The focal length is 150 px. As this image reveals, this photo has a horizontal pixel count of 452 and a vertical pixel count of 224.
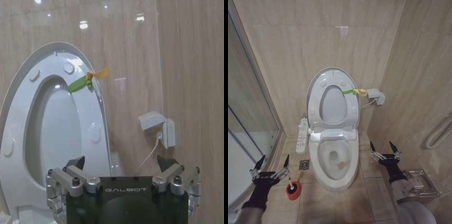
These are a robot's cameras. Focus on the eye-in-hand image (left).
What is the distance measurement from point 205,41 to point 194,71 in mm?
84

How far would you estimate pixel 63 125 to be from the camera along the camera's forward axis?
1.885ft

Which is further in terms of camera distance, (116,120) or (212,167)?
(116,120)

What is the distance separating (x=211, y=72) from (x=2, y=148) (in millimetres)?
683

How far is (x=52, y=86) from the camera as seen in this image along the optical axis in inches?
22.96

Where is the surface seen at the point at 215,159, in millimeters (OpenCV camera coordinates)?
(291, 101, 414)

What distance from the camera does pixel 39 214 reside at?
0.537 m

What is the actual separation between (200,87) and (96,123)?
34.4 cm

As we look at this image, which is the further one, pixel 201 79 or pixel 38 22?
pixel 38 22

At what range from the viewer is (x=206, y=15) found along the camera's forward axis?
0.409 m

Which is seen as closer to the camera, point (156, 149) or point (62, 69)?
point (62, 69)

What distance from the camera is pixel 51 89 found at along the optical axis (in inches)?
23.00

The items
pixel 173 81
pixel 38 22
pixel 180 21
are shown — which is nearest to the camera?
pixel 180 21

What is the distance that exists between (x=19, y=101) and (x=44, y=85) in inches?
3.91

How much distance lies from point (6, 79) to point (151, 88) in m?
0.822

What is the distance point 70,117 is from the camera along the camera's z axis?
57.1cm

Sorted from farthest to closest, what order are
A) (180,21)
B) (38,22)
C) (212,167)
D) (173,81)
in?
1. (38,22)
2. (173,81)
3. (180,21)
4. (212,167)

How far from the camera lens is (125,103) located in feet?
2.829

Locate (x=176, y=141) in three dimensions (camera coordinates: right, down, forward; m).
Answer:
(0.305, 0.106, 0.710)

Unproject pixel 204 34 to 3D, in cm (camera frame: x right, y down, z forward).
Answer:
(26.4, -16.6, 42.6)

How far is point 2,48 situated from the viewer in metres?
0.848

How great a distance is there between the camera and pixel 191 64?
0.504 m

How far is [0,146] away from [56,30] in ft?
1.740
